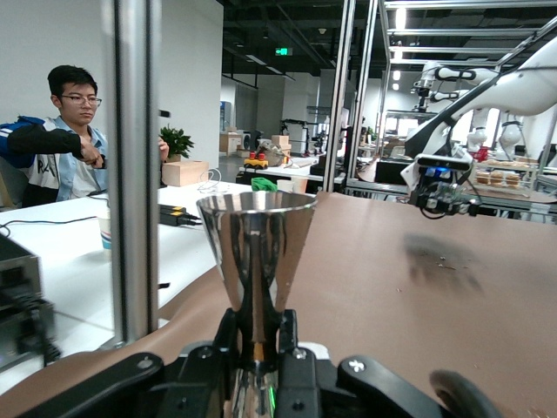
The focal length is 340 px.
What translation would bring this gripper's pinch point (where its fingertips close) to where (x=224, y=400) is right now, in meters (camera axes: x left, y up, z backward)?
(0.011, -0.009, 0.036)

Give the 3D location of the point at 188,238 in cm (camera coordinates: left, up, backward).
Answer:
(22.6, -6.2, -82.3)

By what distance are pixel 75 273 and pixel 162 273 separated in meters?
0.15

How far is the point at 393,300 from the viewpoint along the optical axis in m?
0.58

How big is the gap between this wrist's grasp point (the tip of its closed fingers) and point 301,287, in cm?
44.0

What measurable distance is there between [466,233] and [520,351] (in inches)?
24.83

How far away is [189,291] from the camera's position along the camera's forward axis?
54.3cm

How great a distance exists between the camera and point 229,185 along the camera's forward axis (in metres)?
1.55

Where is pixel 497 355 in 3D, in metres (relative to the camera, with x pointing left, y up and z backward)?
(-0.289, -0.191, -0.447)

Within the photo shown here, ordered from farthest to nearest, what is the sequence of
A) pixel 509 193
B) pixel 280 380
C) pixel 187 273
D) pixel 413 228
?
pixel 509 193
pixel 413 228
pixel 187 273
pixel 280 380

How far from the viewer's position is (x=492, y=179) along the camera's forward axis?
2055mm

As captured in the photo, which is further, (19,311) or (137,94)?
(19,311)

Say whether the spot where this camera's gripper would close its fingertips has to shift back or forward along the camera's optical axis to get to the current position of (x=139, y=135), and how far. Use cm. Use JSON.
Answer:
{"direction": "forward", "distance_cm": 18.1}

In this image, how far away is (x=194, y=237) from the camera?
0.83 meters

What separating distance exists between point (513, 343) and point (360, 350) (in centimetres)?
23.2

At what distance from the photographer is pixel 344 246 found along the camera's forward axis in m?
0.83

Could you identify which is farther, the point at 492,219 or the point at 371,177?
the point at 371,177

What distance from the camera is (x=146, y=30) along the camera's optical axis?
326 mm

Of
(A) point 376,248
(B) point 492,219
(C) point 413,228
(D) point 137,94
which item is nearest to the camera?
(D) point 137,94

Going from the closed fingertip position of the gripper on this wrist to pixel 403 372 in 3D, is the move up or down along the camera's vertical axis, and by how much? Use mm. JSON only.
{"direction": "down", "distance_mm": 129}

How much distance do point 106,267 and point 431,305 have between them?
0.59 m

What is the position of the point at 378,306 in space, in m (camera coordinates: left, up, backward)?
(-0.160, -0.154, -0.554)

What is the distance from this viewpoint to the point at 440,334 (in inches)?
19.09

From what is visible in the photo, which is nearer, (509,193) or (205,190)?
(205,190)

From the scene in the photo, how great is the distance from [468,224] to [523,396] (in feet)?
2.90

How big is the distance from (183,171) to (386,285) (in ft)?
3.56

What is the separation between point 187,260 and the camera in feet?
2.27
